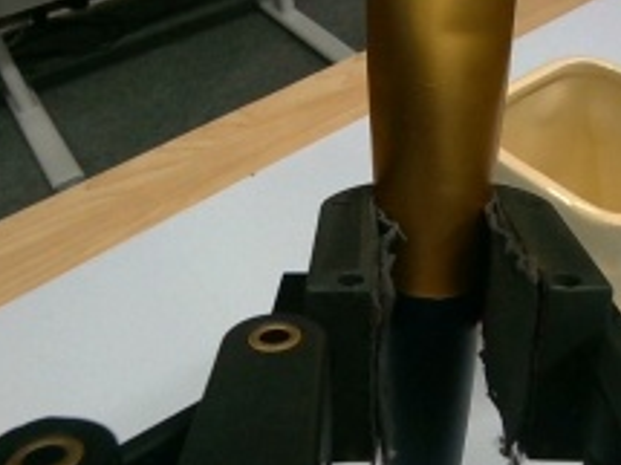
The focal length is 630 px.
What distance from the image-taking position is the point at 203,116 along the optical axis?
1.605 meters

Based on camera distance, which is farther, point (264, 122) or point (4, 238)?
point (264, 122)

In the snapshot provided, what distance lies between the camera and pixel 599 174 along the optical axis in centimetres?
27.5

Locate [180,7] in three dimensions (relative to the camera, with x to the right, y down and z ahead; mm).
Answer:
(-412, -723, 2043)

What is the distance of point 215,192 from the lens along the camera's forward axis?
422 millimetres

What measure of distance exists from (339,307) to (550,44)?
464 millimetres

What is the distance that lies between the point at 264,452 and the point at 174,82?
1762 millimetres

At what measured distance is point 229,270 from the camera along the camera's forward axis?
1.131 ft

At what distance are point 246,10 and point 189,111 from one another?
21.11 inches

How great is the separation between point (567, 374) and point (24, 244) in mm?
397

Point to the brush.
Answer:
[440, 145]

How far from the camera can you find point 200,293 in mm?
335

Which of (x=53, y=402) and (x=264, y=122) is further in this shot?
(x=264, y=122)

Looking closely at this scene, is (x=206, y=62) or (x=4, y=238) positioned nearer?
(x=4, y=238)

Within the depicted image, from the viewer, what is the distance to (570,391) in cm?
7.3

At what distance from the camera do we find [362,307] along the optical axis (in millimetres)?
73

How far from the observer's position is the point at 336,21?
1.876 metres

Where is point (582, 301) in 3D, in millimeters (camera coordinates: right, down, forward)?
(31, 8, 68)
